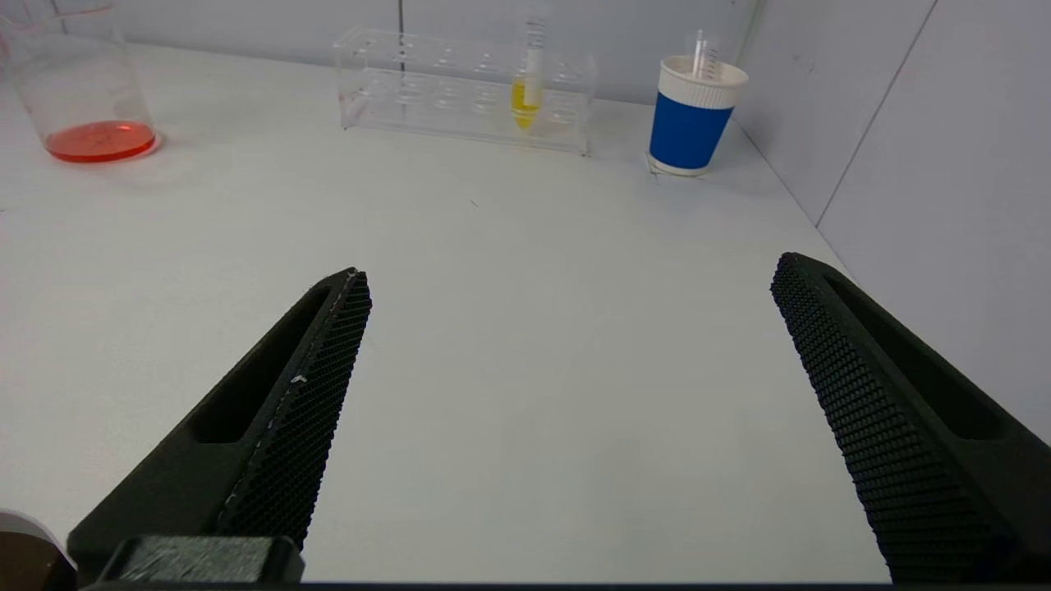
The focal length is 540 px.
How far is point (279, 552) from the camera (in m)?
0.062
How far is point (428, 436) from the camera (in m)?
0.252
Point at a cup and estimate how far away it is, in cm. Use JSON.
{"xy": [695, 99], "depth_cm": 45.6}
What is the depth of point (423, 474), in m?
0.236
